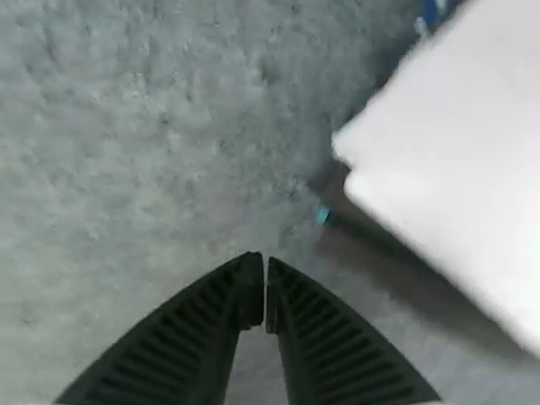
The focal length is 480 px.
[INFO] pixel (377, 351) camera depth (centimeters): 9.4
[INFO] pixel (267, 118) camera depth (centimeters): 22.5
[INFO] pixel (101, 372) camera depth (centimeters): 8.9
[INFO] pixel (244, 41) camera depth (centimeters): 21.4
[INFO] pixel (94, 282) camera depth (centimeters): 25.7
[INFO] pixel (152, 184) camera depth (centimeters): 23.8
